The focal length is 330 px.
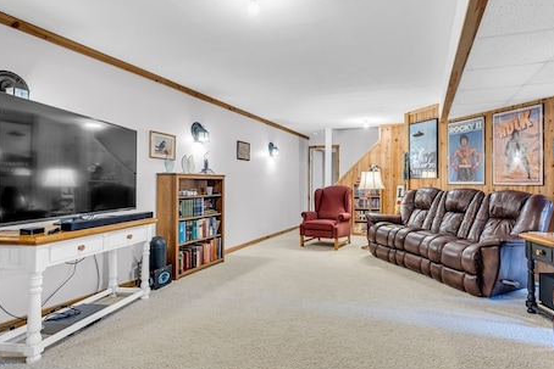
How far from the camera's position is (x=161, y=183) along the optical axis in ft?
13.7

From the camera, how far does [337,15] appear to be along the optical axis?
2396 mm

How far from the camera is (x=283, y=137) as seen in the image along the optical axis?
7496 mm

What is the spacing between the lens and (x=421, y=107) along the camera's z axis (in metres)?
5.32

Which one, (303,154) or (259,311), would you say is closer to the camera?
(259,311)

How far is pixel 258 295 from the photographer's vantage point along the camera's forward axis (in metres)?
3.40

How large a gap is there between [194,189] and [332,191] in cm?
268

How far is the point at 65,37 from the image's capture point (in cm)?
309

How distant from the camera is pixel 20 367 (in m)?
2.28

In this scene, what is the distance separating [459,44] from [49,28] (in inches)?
126

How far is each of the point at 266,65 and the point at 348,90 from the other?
1379 millimetres

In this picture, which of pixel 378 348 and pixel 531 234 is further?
pixel 531 234

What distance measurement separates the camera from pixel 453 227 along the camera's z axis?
13.4 ft

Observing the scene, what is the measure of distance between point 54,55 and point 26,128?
1034 millimetres

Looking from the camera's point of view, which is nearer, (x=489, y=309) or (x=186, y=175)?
(x=489, y=309)

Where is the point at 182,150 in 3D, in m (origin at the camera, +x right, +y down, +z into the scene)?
(-1.20, -0.45, 4.56)

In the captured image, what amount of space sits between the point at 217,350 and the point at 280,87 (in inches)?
125

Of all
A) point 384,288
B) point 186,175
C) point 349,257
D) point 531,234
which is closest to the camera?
point 531,234

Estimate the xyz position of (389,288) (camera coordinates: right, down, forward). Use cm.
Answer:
(123, 112, 348)

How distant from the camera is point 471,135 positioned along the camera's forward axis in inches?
171

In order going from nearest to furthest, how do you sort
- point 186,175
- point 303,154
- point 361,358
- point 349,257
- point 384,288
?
1. point 361,358
2. point 384,288
3. point 186,175
4. point 349,257
5. point 303,154

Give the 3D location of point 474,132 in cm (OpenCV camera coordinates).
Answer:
(276, -73, 431)

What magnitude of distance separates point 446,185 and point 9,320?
5196 mm
